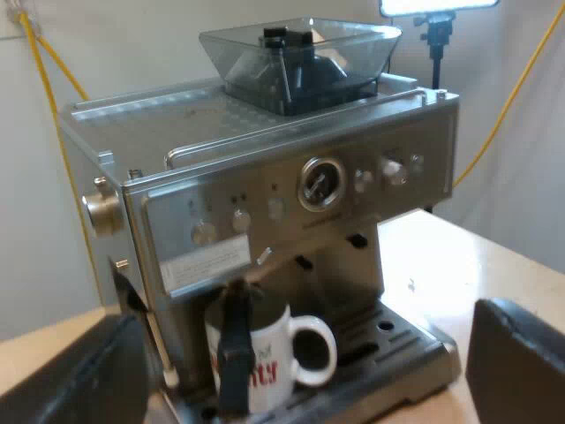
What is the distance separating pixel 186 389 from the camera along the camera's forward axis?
54.5 centimetres

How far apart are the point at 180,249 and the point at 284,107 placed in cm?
16.0

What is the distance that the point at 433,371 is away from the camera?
57.2 centimetres

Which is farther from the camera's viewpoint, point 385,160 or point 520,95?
point 520,95

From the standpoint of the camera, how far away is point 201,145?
0.380 m

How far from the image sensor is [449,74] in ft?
4.902

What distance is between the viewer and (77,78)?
1.102 meters

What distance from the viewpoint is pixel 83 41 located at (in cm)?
108.2

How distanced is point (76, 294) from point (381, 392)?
3.064 feet

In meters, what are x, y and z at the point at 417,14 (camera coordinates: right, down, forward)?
(0.295, -0.488, 1.249)

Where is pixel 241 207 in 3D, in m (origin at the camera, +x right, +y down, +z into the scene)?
(-0.035, -0.014, 0.391)

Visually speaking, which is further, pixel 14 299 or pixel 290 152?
pixel 14 299

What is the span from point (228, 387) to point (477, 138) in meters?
1.339

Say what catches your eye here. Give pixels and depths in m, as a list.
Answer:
- stand (437, 26): 1.248 m
- bean hopper (296, 57): 0.434 m
- white mug (275, 358): 0.492 m
- dark handle (234, 344): 0.385 m
- espresso machine (265, 203): 0.403 m

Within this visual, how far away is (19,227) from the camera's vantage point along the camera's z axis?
114.4 cm

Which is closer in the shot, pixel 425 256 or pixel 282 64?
pixel 282 64

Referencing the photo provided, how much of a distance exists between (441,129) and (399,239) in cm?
45.2

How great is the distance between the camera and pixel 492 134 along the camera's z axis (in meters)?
1.463
